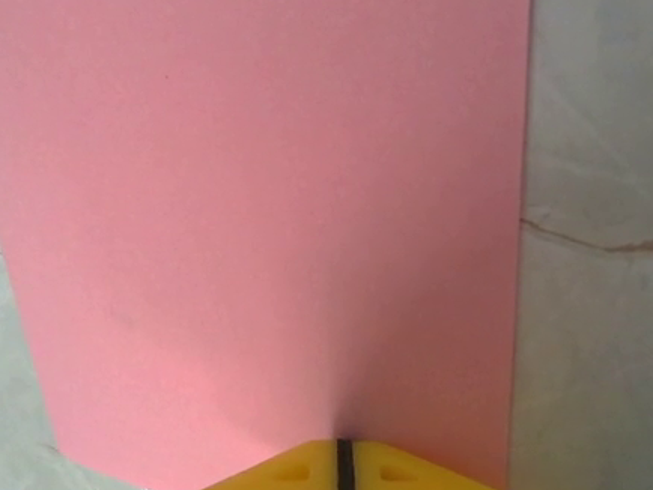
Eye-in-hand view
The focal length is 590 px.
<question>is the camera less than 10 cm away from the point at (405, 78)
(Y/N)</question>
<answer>Y</answer>
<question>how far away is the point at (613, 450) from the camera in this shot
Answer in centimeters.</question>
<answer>7.1 cm</answer>
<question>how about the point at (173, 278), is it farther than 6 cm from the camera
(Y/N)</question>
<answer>Y</answer>
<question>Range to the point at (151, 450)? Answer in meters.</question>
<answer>0.117 m</answer>
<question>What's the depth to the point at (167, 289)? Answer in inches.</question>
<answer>3.8 in</answer>
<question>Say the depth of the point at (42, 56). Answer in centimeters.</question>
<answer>9.1 cm</answer>
